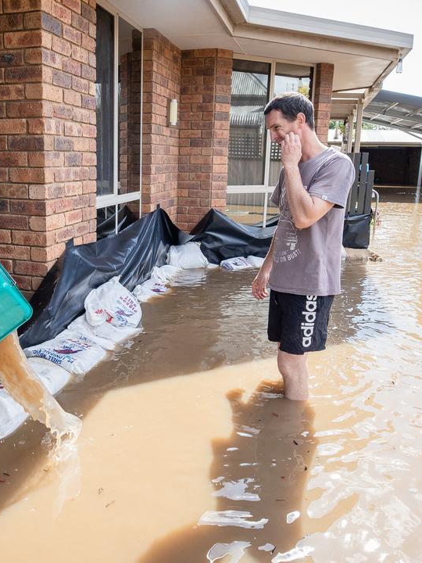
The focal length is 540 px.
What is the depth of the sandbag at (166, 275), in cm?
633.2
